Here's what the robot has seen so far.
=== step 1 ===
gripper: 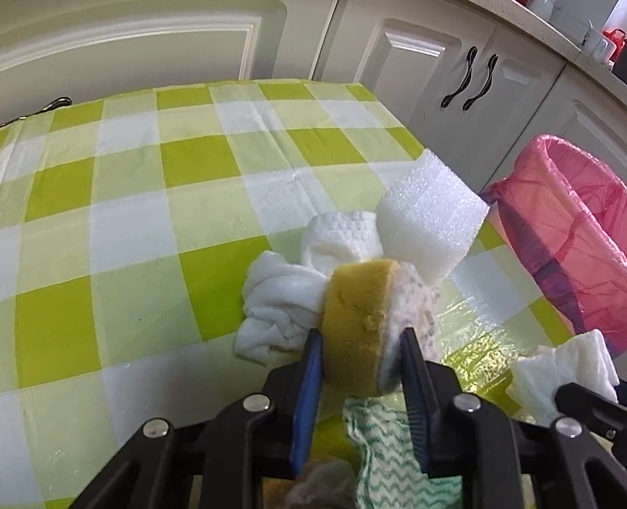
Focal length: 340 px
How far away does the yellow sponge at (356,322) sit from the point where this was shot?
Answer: Around 11.7cm
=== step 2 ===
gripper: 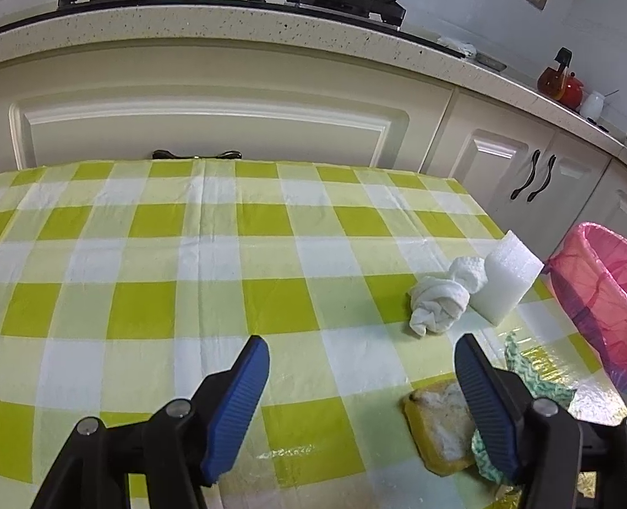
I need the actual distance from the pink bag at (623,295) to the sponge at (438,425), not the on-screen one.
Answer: Around 28.5cm
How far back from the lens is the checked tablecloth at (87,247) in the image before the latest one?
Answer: Around 17.7cm
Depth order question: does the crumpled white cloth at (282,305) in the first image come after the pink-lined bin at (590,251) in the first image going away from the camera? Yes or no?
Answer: No
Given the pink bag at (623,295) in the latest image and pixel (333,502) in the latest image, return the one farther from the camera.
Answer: The pink bag at (623,295) in the latest image
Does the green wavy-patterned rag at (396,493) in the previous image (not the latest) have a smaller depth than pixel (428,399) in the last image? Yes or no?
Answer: Yes
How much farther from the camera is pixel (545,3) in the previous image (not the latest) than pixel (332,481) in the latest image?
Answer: 41.4cm
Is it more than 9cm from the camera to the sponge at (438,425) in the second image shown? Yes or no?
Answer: Yes
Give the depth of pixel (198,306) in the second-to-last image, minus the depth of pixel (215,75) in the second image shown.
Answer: -20.4cm
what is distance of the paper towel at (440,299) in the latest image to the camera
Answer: Around 25.8cm
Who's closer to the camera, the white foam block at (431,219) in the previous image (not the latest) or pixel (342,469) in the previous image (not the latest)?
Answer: Pixel (342,469) in the previous image (not the latest)
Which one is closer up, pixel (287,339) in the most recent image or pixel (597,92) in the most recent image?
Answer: Pixel (287,339) in the most recent image
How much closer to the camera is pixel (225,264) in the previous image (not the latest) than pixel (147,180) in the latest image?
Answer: 17.9cm
